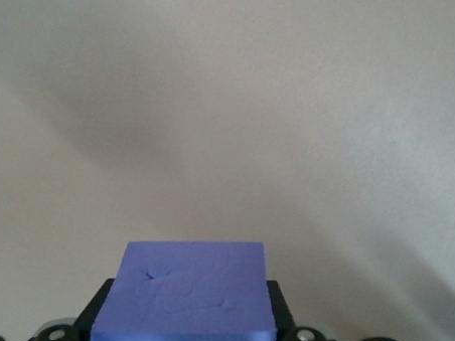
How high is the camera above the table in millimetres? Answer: 298
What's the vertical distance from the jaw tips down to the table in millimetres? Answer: 166
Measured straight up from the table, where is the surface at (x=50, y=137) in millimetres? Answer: 0
